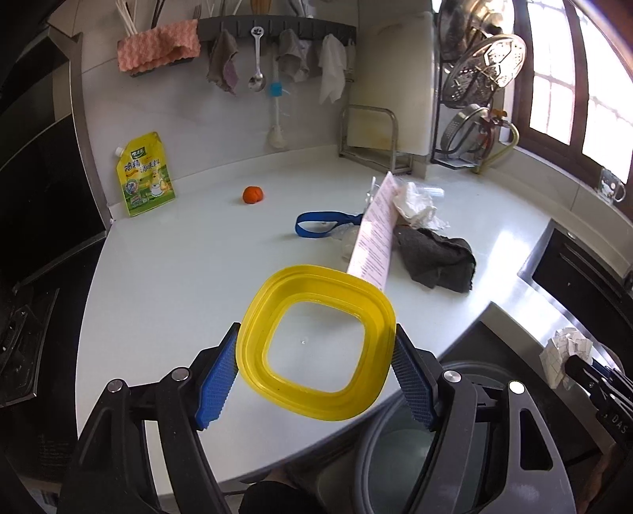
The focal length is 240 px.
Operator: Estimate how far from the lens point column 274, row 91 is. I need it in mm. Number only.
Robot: 485
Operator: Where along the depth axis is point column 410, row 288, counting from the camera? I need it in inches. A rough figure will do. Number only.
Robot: 10
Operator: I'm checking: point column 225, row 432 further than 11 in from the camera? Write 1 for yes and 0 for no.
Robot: 0
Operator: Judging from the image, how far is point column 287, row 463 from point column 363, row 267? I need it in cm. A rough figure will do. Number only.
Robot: 19
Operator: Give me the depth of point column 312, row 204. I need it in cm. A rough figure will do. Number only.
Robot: 43
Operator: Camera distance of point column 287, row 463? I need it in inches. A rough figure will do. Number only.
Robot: 5
